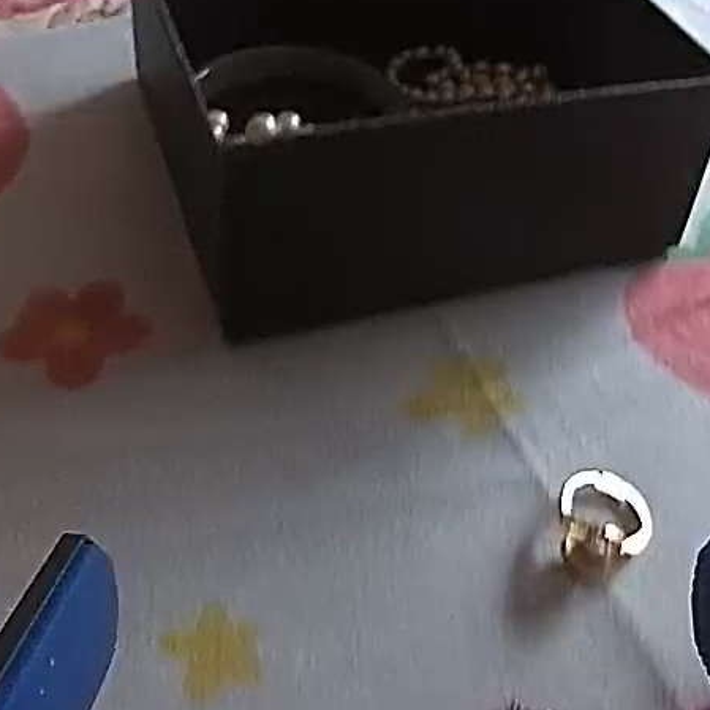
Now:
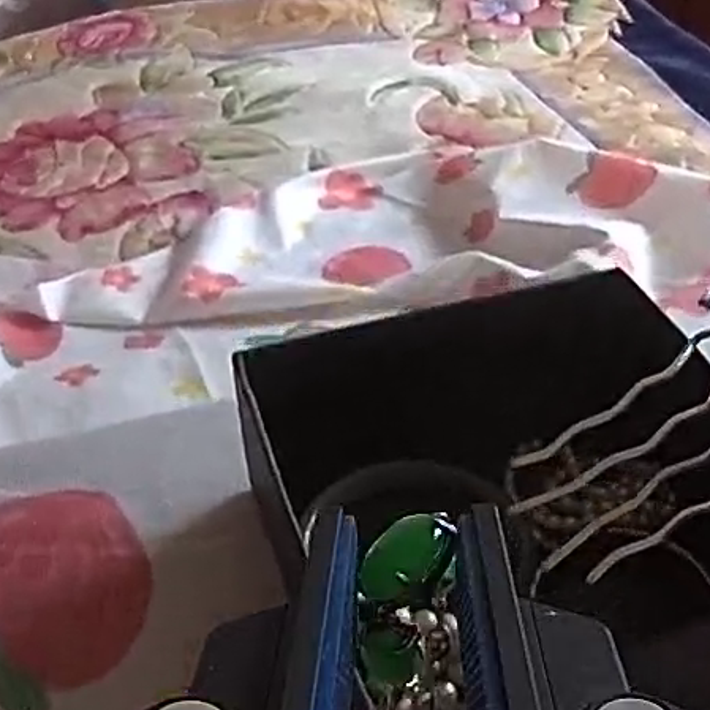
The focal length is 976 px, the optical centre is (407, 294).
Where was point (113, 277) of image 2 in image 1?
hidden
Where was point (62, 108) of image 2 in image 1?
out of view
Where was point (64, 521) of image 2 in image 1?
out of view
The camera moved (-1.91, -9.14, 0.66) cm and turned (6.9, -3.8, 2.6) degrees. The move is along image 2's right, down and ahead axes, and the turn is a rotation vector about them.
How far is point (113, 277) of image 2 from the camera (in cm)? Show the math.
Same point in image 1: hidden, so can't triangulate
Estimated depth ≈ 84.3 cm
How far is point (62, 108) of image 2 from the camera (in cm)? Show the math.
Same point in image 1: out of view, so can't triangulate
Estimated depth ≈ 113.9 cm
